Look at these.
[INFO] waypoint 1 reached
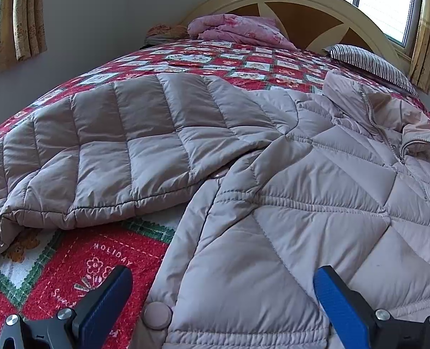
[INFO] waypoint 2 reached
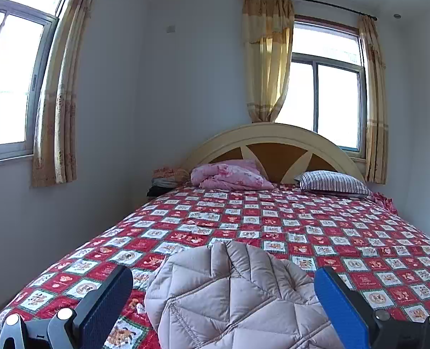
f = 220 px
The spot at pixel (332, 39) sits 183.0 cm from the camera.
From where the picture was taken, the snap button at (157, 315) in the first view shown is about 8.6 cm away.
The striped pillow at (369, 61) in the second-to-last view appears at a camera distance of 94.9 cm.
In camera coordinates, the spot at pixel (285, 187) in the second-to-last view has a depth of 15.2 cm.
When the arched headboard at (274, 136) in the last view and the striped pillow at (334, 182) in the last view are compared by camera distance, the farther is the arched headboard.
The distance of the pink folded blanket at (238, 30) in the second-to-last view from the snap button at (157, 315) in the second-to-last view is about 127.4 cm.
